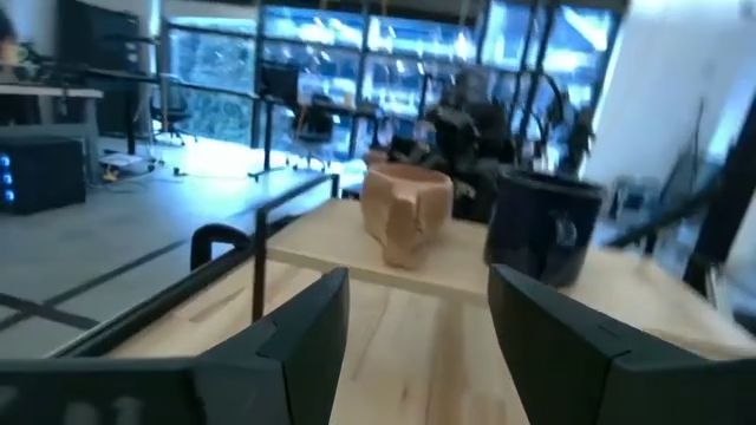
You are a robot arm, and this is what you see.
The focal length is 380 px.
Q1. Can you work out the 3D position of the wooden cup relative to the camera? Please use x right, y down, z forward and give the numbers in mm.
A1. 18, -5, 304

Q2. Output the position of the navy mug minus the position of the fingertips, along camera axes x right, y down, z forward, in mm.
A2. 120, -12, 197

